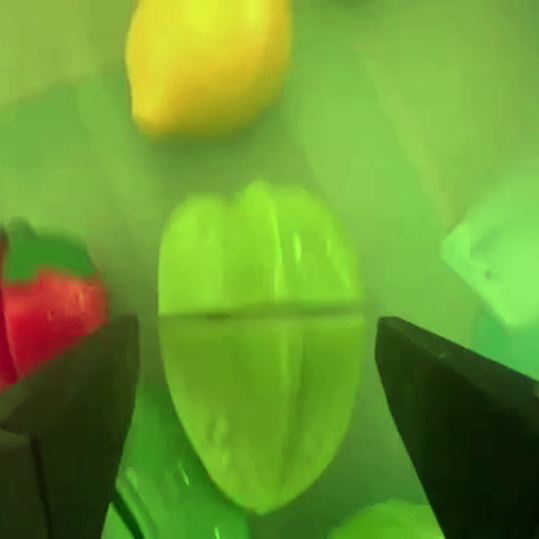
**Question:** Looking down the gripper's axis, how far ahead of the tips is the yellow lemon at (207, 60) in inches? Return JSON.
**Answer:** {"value_in": 1.3}

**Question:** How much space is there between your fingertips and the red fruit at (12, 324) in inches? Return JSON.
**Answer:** {"value_in": 2.1}

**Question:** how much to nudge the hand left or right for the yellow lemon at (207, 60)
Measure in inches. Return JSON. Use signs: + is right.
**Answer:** {"right_in": -0.4}

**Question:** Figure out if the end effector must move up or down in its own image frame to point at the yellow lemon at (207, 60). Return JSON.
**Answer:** {"value": "up"}

